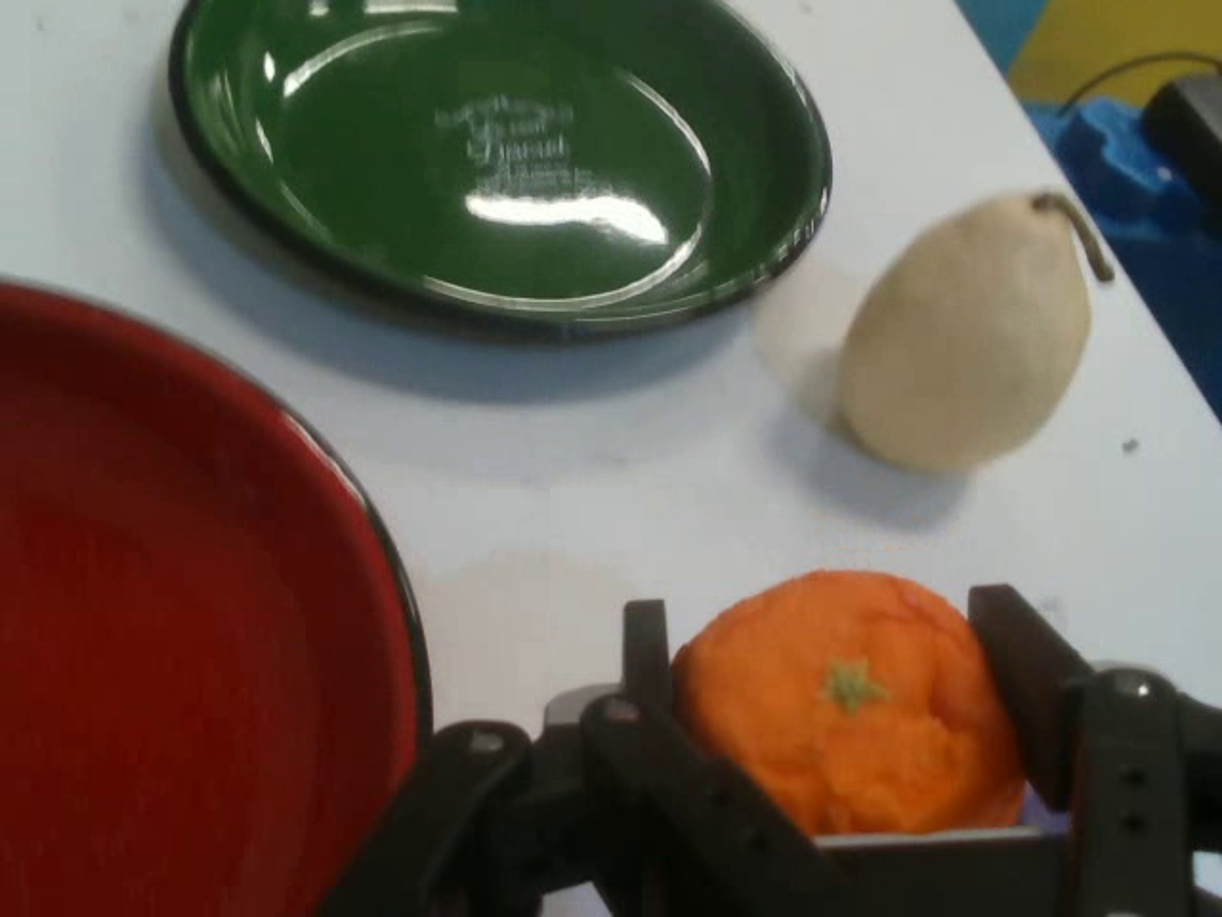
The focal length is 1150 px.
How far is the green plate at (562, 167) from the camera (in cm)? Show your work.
True size ≈ 20.6 cm
Edges: (207, 168), (829, 168)
Size in pixels = 829 - 207 = 622 px
Distance from the camera = focal length × true size / size in pixels = 1150 × 20.6 / 622 = 38.1 cm
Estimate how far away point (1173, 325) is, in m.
1.01
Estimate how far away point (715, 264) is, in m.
0.40
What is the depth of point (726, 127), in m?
0.45
